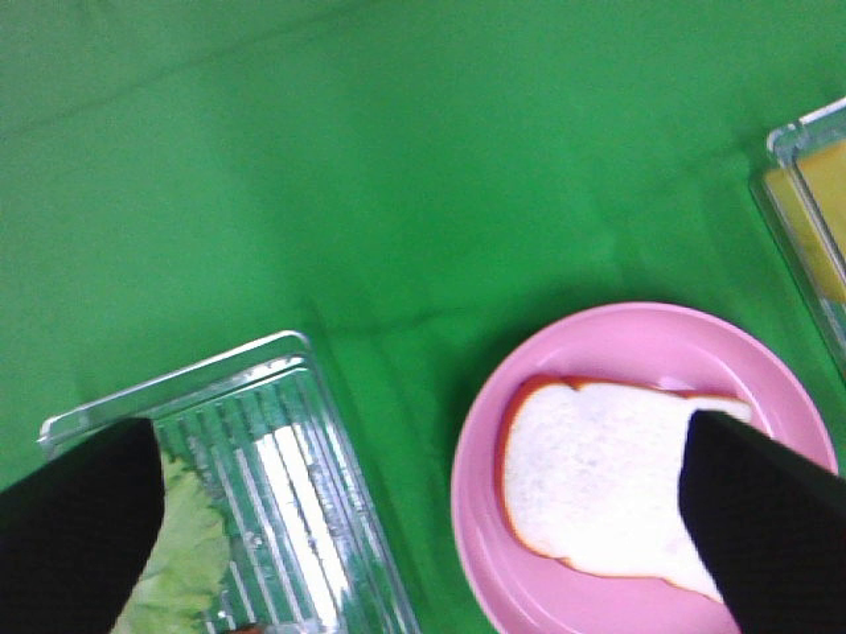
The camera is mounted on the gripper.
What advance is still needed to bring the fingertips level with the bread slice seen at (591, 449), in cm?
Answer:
19.2 centimeters.
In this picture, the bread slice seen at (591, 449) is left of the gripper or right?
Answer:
Right.
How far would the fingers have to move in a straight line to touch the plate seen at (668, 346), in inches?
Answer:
11.2 inches.
